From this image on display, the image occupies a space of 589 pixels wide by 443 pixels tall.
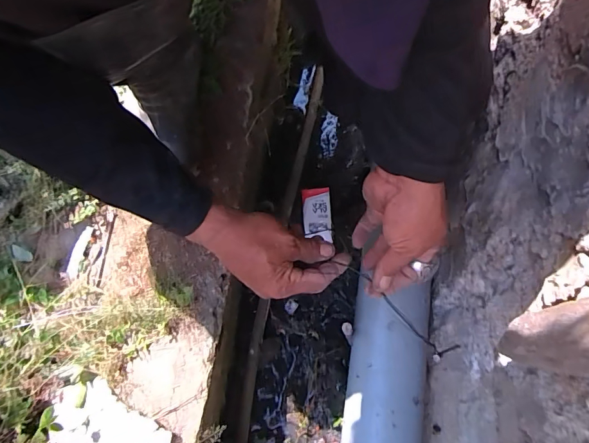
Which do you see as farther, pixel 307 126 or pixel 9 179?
pixel 307 126

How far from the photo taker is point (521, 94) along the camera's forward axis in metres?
0.381

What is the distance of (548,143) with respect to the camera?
341 mm

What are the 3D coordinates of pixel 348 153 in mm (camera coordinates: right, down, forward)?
(106, -132, 793)

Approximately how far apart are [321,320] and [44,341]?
41.7 cm

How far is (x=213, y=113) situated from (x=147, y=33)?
0.227m

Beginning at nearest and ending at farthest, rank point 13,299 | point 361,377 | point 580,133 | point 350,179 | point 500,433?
point 580,133 → point 500,433 → point 361,377 → point 13,299 → point 350,179

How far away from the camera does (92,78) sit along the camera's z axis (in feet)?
1.099

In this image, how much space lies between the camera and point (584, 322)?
21.0 cm

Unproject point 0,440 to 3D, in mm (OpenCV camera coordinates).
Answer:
(-310, 230, 428)

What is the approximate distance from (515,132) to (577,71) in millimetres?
82

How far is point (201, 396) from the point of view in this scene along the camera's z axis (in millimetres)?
482

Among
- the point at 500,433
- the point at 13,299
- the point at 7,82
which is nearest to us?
the point at 7,82

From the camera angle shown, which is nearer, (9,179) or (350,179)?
(9,179)

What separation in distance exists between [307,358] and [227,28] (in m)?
0.538

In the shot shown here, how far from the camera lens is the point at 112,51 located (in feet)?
1.070

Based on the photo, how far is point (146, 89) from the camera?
0.485 m

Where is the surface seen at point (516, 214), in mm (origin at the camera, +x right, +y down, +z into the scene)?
(201, -7, 370)

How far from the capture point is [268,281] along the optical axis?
1.273 ft

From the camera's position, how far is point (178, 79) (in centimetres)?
49.4

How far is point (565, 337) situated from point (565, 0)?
0.275 meters

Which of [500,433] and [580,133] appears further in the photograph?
[500,433]

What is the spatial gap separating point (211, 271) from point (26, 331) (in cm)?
22.3
